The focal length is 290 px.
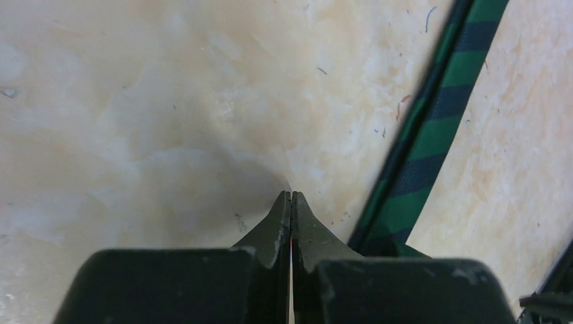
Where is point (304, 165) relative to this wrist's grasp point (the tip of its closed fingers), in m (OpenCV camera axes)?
(0.007, -0.017, 0.010)

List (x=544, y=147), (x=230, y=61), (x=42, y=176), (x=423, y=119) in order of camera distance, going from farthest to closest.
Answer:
(x=544, y=147), (x=423, y=119), (x=230, y=61), (x=42, y=176)

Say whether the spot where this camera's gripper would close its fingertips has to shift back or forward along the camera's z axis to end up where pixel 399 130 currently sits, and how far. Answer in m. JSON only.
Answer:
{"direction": "forward", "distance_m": 0.048}

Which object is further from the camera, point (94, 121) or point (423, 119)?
point (423, 119)

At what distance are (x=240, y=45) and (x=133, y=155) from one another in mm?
67

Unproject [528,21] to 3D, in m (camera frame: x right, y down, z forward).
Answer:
(0.232, -0.138, 0.283)

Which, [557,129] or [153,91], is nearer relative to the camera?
[153,91]

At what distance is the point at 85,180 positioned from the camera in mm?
107

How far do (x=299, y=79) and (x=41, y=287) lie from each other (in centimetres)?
13.7

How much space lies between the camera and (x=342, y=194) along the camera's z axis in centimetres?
17.6

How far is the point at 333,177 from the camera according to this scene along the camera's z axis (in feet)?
0.561

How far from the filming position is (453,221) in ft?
0.807

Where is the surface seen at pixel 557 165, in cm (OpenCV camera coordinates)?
(33.6, 0.5, 36.3)

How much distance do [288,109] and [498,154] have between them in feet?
0.782

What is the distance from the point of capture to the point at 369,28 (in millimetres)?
174

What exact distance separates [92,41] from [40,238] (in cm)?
7.3

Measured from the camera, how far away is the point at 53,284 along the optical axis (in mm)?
105

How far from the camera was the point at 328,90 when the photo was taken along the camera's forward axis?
162 millimetres

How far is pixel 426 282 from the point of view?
32 mm

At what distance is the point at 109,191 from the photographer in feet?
0.367

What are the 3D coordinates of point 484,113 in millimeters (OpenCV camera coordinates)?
(170, -43, 256)

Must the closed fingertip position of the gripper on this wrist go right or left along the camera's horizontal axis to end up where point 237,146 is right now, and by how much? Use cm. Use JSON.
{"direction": "left", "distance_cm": 2.5}

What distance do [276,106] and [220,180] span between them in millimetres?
46

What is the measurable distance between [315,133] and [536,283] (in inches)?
15.59

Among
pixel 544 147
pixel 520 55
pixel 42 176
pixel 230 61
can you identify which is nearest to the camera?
pixel 42 176

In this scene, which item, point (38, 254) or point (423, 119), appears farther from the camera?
point (423, 119)

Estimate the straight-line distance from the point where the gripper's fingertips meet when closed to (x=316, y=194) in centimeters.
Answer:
2.1
